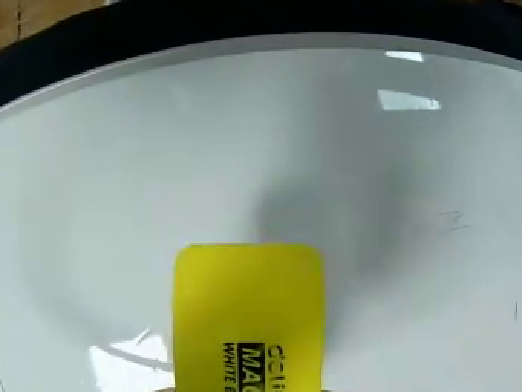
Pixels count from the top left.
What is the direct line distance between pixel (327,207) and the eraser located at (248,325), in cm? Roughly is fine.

13 cm

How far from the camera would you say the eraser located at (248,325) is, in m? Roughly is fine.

0.08 m

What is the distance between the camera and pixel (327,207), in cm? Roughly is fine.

20 cm

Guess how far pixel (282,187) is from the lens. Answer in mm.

205 mm

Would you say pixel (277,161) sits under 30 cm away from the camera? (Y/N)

Y

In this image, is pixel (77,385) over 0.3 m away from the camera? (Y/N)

N

